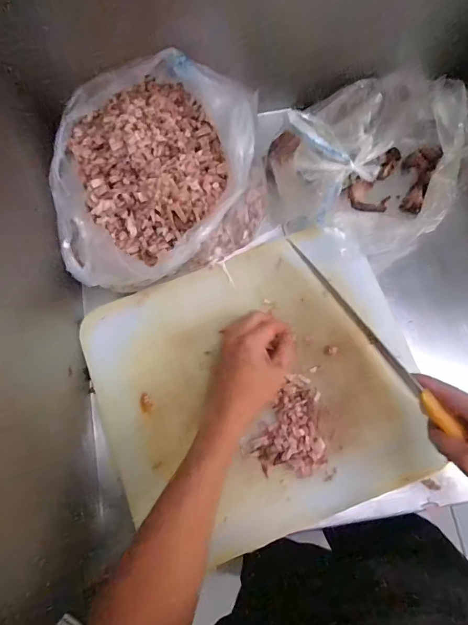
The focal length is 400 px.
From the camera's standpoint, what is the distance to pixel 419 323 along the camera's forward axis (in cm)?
54.3

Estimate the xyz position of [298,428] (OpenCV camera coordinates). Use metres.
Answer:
(0.078, 0.141, 0.489)

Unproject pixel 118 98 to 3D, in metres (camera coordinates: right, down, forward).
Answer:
(-0.154, -0.285, 0.532)

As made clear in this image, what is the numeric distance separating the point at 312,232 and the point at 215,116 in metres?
0.184

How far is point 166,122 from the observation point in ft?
1.657

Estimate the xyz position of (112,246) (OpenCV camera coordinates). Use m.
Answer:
(-0.140, -0.076, 0.463)

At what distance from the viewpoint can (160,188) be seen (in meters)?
0.480

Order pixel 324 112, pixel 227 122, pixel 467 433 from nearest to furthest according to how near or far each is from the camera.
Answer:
pixel 467 433 < pixel 227 122 < pixel 324 112

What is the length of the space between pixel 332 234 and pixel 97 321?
329mm

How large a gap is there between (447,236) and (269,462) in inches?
14.62

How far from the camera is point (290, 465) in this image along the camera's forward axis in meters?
0.476

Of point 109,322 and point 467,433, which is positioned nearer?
point 467,433

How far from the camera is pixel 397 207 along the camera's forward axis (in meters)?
0.580

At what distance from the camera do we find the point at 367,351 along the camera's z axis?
50.7cm

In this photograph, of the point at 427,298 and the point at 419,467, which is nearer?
the point at 419,467

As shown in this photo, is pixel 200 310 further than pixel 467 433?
Yes

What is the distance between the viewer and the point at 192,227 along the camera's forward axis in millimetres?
494

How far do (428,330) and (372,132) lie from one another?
267 millimetres

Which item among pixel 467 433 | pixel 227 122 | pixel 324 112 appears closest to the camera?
pixel 467 433

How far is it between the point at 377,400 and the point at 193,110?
0.438 metres

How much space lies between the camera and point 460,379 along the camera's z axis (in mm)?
542

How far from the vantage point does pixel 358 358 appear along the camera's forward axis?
20.00 inches

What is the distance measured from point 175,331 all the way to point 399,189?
0.387m
